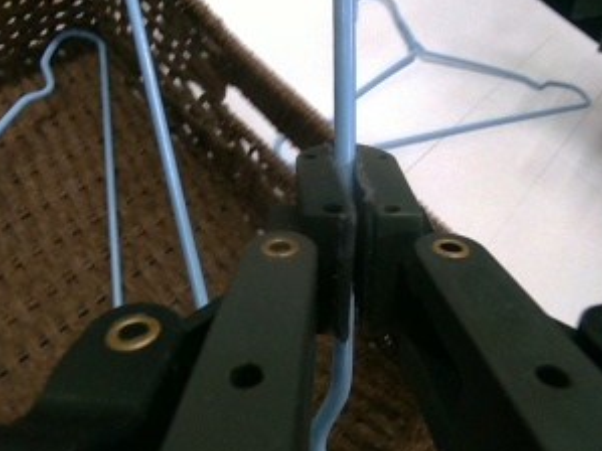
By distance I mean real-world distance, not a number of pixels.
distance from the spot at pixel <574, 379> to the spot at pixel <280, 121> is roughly 0.21 m
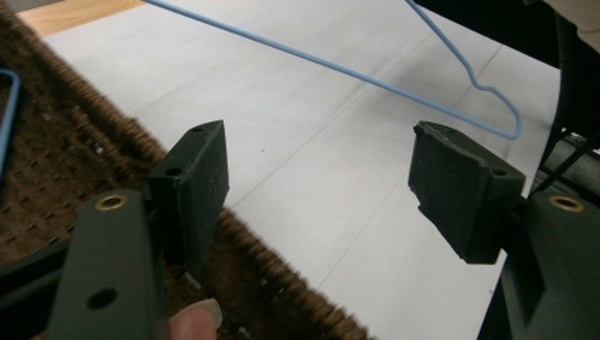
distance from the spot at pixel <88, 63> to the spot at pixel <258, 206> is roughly 0.24 m
